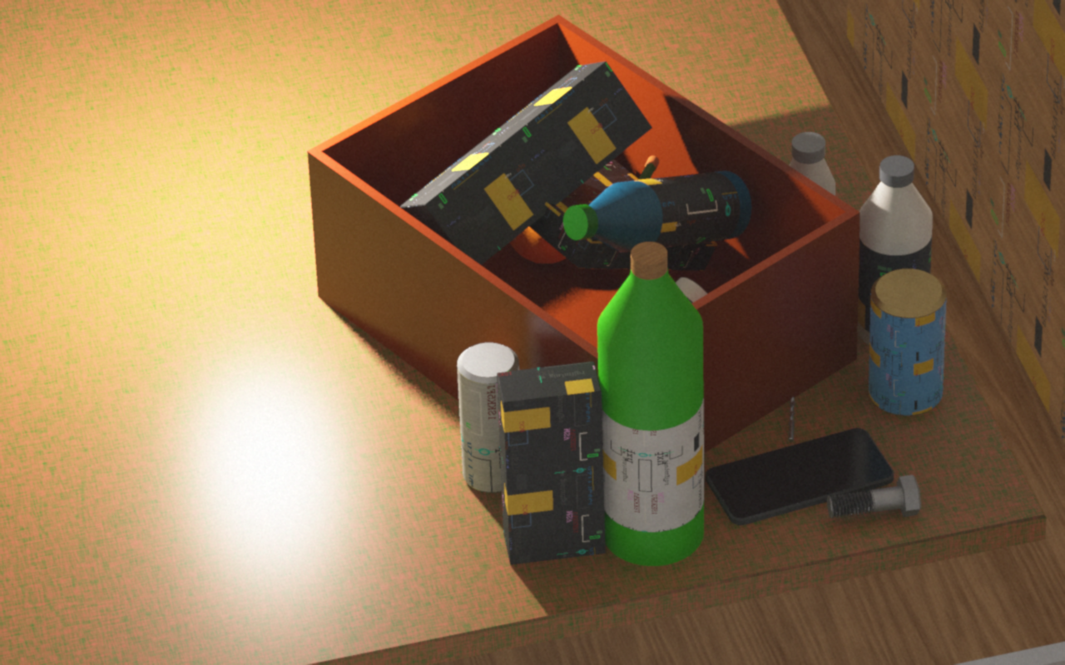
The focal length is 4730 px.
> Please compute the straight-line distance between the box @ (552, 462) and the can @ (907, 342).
around 1.2 ft
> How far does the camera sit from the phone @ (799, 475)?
around 13.5 ft
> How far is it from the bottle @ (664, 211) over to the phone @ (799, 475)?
around 0.9 ft
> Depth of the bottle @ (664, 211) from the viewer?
around 13.6 ft
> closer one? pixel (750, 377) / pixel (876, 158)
pixel (750, 377)
